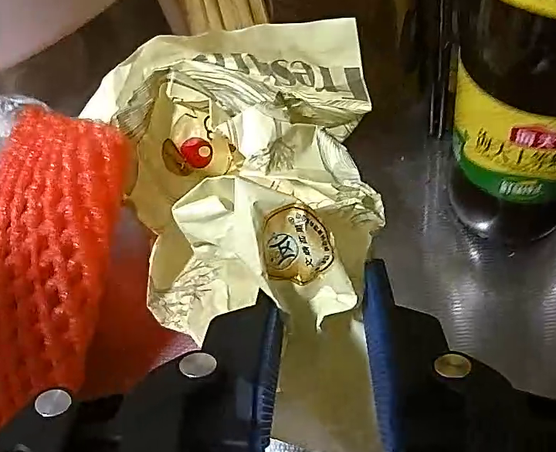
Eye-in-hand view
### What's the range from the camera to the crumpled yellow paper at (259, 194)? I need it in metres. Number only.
0.125

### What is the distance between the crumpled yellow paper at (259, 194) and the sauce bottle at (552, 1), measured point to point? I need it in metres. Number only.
0.086

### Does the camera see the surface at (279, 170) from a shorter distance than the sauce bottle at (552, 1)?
no

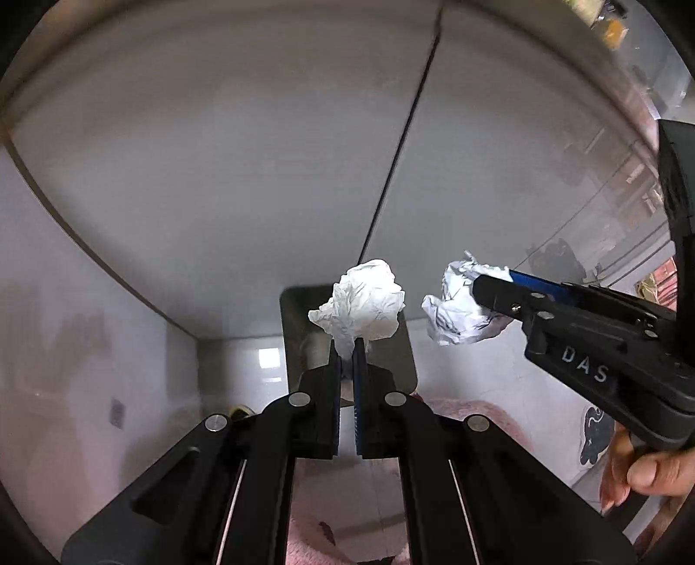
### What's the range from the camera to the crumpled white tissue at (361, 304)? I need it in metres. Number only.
0.127

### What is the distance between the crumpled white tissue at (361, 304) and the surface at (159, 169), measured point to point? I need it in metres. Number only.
0.198

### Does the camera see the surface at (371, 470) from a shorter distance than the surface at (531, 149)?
no

